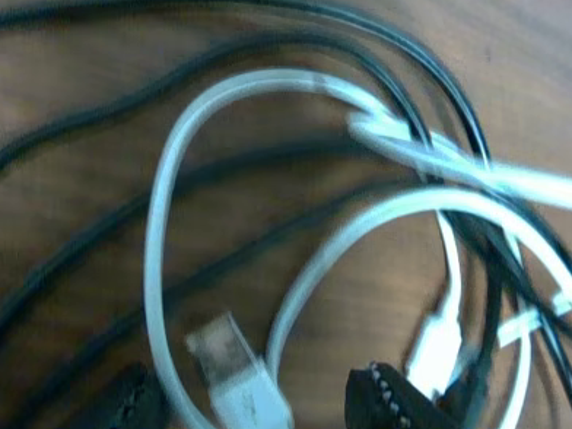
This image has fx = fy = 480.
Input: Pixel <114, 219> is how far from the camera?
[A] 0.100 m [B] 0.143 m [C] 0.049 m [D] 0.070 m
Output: [A] 0.100 m
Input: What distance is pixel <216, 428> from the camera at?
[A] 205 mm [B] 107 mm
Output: [B] 107 mm
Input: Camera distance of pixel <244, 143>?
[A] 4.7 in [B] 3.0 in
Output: [A] 4.7 in
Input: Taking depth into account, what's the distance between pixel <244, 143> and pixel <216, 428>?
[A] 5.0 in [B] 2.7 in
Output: [B] 2.7 in
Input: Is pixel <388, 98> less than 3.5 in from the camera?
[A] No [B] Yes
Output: [A] No
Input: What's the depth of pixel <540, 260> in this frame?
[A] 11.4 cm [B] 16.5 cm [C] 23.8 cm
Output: [B] 16.5 cm
